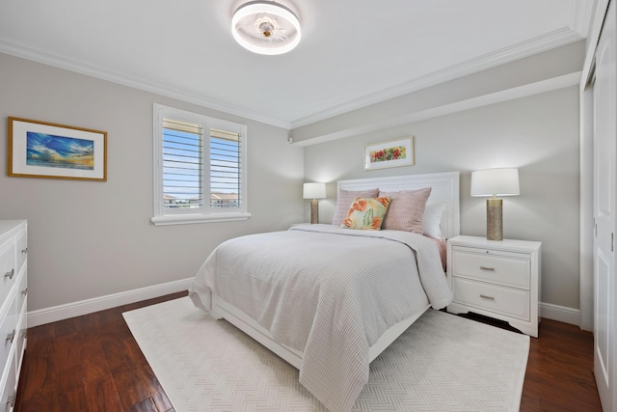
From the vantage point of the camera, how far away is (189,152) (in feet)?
10.5

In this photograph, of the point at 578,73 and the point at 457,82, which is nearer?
the point at 578,73

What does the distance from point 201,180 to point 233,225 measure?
0.75 metres

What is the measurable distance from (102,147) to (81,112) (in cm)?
34

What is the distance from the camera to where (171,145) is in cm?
306

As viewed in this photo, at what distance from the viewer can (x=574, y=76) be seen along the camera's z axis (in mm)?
2086

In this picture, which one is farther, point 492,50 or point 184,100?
point 184,100

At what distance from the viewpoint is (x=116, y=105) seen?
265 cm

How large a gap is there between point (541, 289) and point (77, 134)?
4.51 m

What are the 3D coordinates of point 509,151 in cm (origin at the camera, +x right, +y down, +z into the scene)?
(196, -54, 254)

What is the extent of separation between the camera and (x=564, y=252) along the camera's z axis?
227 cm

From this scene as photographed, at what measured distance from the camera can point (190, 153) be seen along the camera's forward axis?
10.5 ft

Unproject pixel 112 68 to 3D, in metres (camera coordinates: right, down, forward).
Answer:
(-1.90, -1.34, 2.52)

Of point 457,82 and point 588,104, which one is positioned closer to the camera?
point 588,104

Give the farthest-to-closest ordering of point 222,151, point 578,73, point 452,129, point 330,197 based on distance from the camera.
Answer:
point 330,197 > point 222,151 > point 452,129 > point 578,73

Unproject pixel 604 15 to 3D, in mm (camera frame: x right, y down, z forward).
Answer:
(1539, -986, 1348)

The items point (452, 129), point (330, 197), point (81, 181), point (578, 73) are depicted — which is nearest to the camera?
point (578, 73)

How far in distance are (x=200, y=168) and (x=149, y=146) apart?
1.94 feet

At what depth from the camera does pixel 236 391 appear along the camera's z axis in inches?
57.7

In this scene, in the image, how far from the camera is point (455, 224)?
2830 millimetres

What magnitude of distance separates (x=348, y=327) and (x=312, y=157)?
11.5 feet

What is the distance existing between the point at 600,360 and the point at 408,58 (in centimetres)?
248

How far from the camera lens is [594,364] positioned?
1580mm
